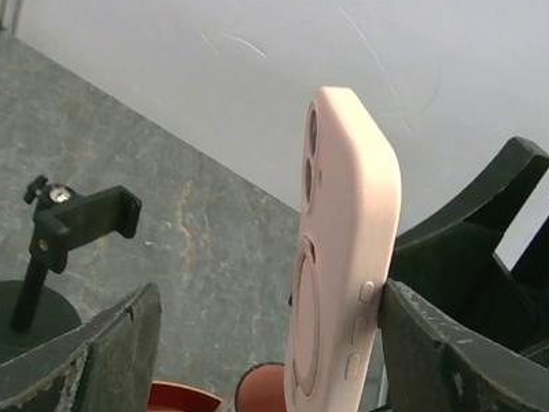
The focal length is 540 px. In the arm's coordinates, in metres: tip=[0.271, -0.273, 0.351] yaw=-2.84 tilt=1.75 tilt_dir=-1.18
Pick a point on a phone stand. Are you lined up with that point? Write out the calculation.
Phone stand: pixel (3, 319)
Spot straight below the gripper: below the picture
Offset right in the picture ≈ -0.113 m
Offset up in the picture ≈ 0.206 m
Picture right, in the arm's axes = (cos(yaw), sin(yaw)) = (cos(-2.84), sin(-2.84)) = (-0.955, -0.297)
Picture up, in the arm's axes = (-sin(yaw), cos(yaw)) = (0.297, -0.955)
Move = offset right × picture right + offset up × picture up = -0.113 × (-0.955, -0.297) + 0.206 × (0.297, -0.955) = (0.169, -0.163) m
New position = tip + move = (0.271, -0.273) + (0.169, -0.163) = (0.440, -0.436) m
Length of the move = √(0.169² + (-0.163)²) = 0.235 m
Lined up (within 0.02 m)? 0.235 ≥ 0.02, so no
